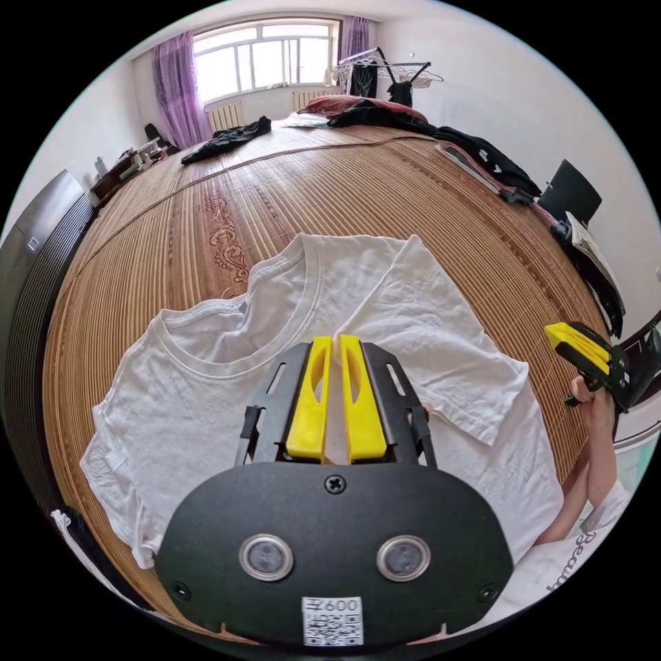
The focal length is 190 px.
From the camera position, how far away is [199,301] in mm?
207

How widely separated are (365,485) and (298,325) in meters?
0.17

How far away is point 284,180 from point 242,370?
37.1 cm

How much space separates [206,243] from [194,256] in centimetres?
2.8

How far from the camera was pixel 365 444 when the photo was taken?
6.4 centimetres

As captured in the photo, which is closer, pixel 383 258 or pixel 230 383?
pixel 230 383

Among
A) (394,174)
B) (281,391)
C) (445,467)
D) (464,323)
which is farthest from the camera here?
(394,174)

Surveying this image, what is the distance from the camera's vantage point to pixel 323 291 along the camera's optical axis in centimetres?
21.2

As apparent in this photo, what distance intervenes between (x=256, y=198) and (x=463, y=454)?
490mm

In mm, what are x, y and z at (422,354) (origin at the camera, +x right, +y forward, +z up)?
(92, 191, -19)

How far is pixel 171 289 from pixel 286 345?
20.0 centimetres

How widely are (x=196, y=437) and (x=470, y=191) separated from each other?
69.4cm

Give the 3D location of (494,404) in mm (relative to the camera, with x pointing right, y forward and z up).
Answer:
(197, 181, -84)

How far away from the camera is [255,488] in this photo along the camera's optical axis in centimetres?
4.3

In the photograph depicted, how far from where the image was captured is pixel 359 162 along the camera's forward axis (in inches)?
13.97

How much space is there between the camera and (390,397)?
8.0 cm

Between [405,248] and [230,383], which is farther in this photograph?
[405,248]

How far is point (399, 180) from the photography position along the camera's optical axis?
1.100 ft

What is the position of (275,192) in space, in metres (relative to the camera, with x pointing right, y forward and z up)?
(-0.111, 0.288, 0.265)

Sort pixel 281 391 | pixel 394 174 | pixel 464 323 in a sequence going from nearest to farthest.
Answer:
pixel 281 391, pixel 464 323, pixel 394 174

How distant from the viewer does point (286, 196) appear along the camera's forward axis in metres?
0.28

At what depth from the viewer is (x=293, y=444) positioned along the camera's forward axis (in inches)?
2.47
